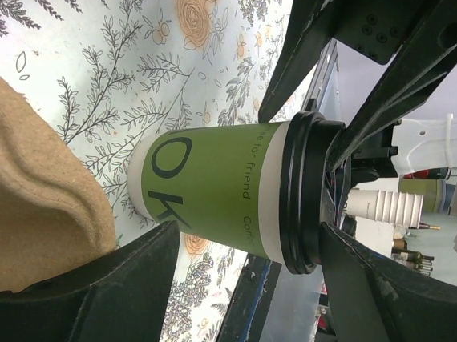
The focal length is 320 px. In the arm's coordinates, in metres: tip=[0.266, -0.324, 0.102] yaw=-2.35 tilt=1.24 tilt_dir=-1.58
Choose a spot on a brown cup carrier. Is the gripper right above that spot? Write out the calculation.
Brown cup carrier: pixel (56, 214)
Going straight down, the gripper lands at: (247, 229)
Gap right in the picture: about -0.077 m
Gap up in the picture: about 0.021 m
Picture right, in the arm's axes = (cos(yaw), sin(yaw)) = (cos(-2.35), sin(-2.35)) = (-0.703, -0.711)
Picture up, in the arm's axes = (-sin(yaw), cos(yaw)) = (0.711, -0.703)
Move = gap right * picture right + gap up * picture up = -0.077 * (-0.703, -0.711) + 0.021 * (0.711, -0.703) = (0.069, 0.040) m
New position = tip + move = (0.266, -0.324) + (0.069, 0.040) = (0.335, -0.284) m
Distance to move = sqrt(0.069^2 + 0.040^2) = 0.080 m
Lined up (within 0.02 m)? 0.080 >= 0.02, so no
